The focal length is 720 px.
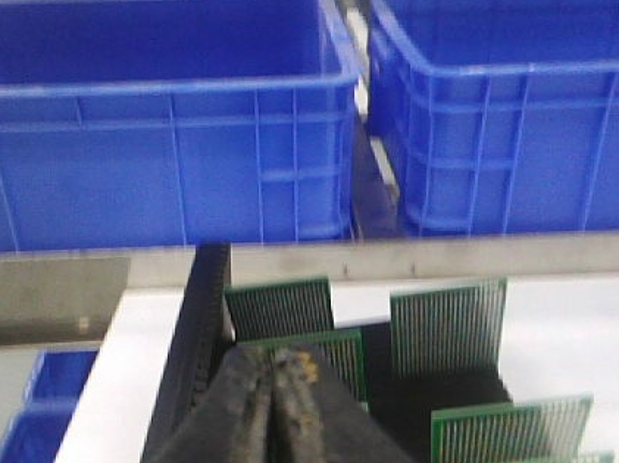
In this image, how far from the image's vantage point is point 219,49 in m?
0.84

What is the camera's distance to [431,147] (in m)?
0.58

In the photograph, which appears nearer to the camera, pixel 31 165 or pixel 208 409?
pixel 208 409

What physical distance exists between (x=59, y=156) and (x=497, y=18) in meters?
0.53

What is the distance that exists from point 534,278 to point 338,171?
0.627ft

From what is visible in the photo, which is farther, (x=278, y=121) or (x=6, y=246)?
(x=6, y=246)

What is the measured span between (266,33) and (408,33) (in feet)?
0.53

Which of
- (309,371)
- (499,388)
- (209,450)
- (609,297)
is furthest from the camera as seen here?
(609,297)

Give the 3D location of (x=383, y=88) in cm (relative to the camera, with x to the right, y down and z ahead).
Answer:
(7.4, -14.5, 73.9)

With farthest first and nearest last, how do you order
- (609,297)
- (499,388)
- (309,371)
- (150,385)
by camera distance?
1. (609,297)
2. (150,385)
3. (499,388)
4. (309,371)

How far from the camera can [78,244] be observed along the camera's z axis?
0.60m

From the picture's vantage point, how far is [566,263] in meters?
0.62

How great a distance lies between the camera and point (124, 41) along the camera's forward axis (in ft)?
2.72

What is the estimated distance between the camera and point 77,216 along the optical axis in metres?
0.59

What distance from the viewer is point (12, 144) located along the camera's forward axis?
55.1 centimetres

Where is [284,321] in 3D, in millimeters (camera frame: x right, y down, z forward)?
(-15, 53, 423)

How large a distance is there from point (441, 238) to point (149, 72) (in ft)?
1.40

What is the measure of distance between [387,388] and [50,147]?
12.71 inches

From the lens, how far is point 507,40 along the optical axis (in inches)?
33.39

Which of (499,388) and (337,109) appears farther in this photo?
(337,109)

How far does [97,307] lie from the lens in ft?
2.04

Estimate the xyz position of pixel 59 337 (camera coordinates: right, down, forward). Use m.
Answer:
(-0.224, 0.095, 0.638)

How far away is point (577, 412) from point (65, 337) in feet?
1.56
